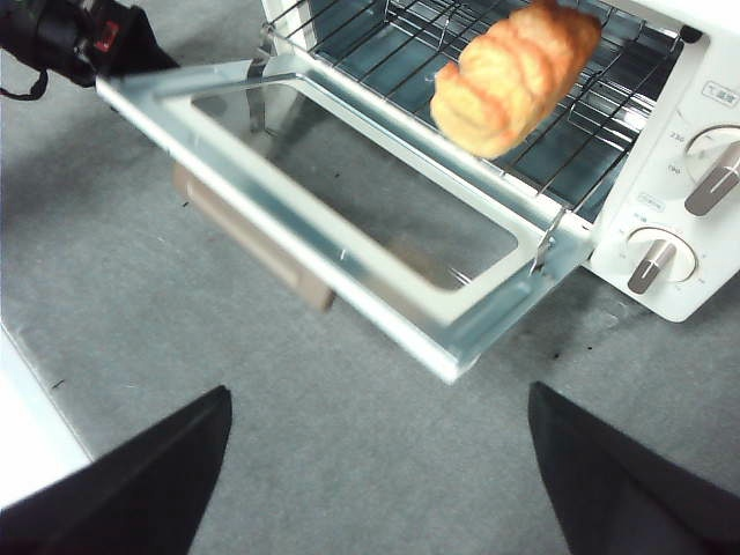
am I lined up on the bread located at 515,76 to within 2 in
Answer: Nope.
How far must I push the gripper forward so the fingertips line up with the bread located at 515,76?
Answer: 20.6 cm.
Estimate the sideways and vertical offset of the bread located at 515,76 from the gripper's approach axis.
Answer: Right 7.5 cm, up 7.0 cm.
